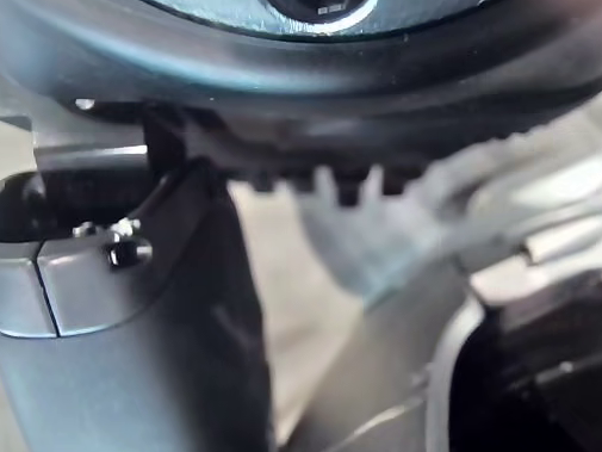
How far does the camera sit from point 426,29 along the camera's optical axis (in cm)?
4.9

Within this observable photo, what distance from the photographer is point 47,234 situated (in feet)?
0.191

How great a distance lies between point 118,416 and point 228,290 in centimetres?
2.7

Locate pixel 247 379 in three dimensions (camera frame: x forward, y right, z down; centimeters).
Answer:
(6.9, -1.0, 3.0)

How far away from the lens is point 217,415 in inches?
2.41

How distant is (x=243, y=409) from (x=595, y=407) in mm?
88

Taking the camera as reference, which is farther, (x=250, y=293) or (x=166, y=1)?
(x=250, y=293)

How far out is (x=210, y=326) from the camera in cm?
6.4

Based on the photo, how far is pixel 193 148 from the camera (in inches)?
2.52

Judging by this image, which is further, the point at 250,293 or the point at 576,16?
the point at 250,293

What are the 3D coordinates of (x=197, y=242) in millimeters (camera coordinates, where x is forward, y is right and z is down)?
(62, -18, 3)

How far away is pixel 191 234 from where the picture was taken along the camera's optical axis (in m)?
0.061

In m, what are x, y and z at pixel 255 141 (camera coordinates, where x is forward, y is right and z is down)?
(0.064, -0.008, -0.015)

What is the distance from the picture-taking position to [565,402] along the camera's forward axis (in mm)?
90

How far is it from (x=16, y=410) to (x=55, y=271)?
2.9 centimetres

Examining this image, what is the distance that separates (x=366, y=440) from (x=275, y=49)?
0.071 metres

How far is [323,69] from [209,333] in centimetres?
4.7

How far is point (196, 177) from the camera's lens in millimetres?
63

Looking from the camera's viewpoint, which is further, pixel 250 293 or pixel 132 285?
pixel 250 293

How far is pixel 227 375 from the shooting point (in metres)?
0.065

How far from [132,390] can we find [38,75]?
0.050m
